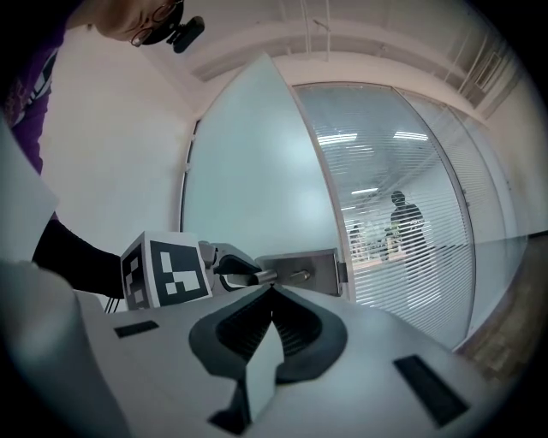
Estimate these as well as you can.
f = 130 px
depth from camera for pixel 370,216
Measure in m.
about 0.541 m
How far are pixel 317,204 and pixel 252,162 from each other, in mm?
about 461 mm
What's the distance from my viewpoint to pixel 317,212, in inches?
about 24.2 in
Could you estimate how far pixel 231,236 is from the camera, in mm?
about 685 mm
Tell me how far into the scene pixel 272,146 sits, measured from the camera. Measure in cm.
about 74.2 cm
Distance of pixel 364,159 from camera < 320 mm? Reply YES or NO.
NO
